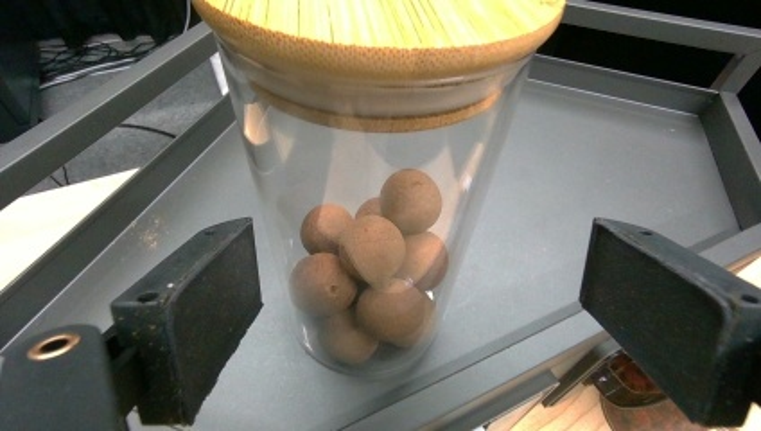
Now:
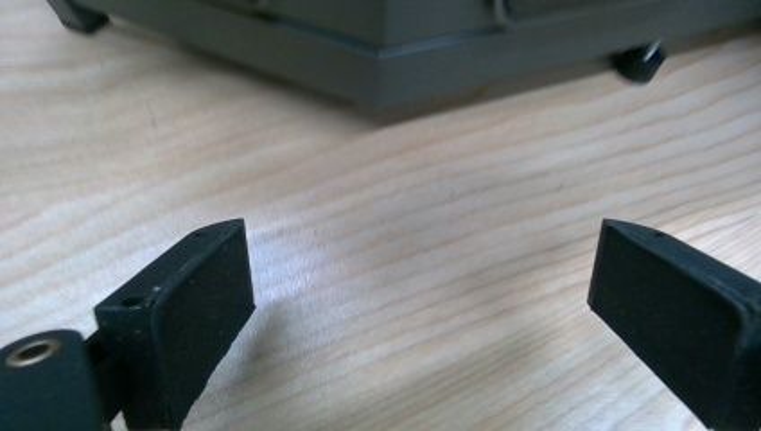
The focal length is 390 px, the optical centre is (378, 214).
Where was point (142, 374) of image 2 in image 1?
on the gripper
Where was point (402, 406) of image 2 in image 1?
out of view
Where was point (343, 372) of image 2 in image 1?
out of view
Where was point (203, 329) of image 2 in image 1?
on the gripper
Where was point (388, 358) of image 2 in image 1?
out of view
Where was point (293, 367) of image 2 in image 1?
out of view
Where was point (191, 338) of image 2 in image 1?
on the gripper
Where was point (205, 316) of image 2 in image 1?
on the gripper
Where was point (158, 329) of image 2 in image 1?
on the gripper
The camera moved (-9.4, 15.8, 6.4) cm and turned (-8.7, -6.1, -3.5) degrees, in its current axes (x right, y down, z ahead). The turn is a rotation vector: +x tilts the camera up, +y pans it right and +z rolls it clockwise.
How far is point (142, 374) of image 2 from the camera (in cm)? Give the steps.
Match in image 1: it moves with the camera, so can't triangulate
Depth by eye ≈ 6.0 cm
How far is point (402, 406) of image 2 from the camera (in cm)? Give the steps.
Match in image 1: out of view, so can't triangulate
Depth by eye ≈ 12.2 cm
